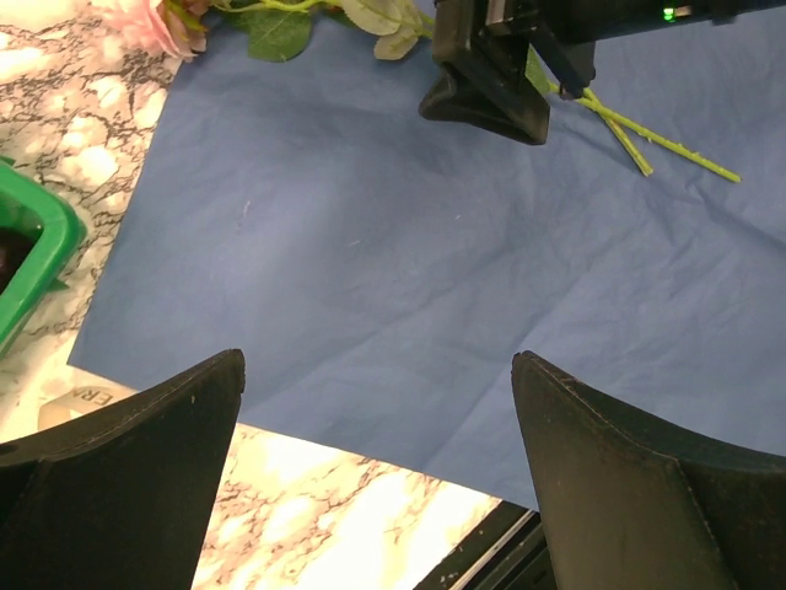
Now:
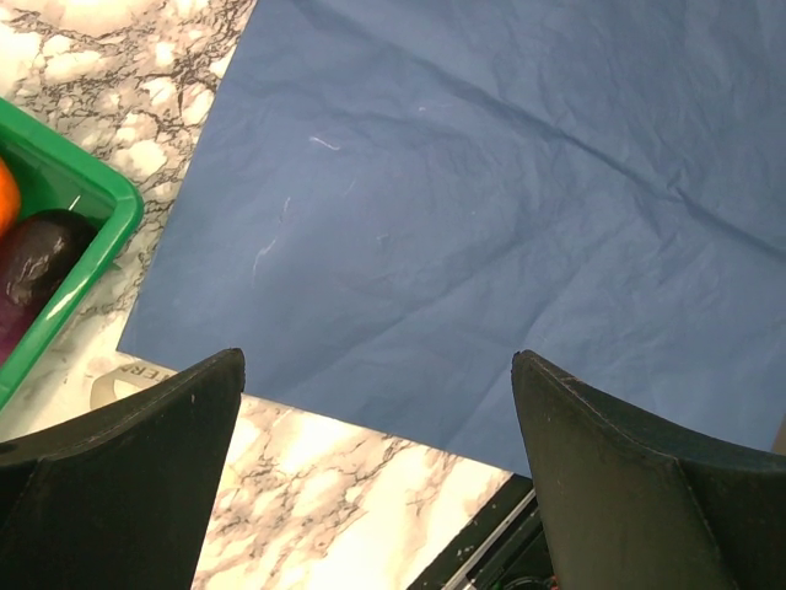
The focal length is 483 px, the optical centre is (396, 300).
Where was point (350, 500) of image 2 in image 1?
[323, 527]
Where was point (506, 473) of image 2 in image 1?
[494, 501]
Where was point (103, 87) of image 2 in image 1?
[46, 88]
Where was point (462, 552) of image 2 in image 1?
[446, 579]
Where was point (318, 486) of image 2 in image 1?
[289, 512]
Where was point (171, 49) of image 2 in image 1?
[119, 44]
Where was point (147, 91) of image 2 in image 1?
[95, 92]
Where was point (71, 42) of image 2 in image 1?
[9, 38]
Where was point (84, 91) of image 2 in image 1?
[25, 93]
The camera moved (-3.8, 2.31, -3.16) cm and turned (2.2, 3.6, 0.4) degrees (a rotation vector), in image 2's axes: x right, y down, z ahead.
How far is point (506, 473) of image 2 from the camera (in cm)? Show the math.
Same point in image 1: (494, 501)
Lens distortion: small
With the camera's turn undone = (494, 501) rotated by (-2.2, -3.6, -0.4) degrees = (466, 520)
Shift in y = 520 - 473 = 47 px
Pixels from centre = 520 - 300 = 220 px
Depth = (focal length * move down - pixels from centre * move ahead) / shift = (483 * 2.31 - 220 * (-3.16)) / 47 = (1115.73 - (-695.2)) / 47 = 1810.93 / 47 = 38.5 cm
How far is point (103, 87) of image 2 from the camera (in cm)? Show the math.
Same point in image 1: (46, 88)
Lens distortion: small
With the camera's turn undone = (46, 88) rotated by (-2.2, -3.6, -0.4) degrees = (2, 103)
Shift in x = 2 - 103 = -101 px
Pixels from centre = 2 - 396 = -394 px
Depth = (focal length * move right - pixels from centre * move ahead) / shift = (483 * (-3.8) - (-394) * (-3.16)) / (-101) = (-1835.4 - 1245.04) / (-101) = -3080.44 / (-101) = 30.5 cm
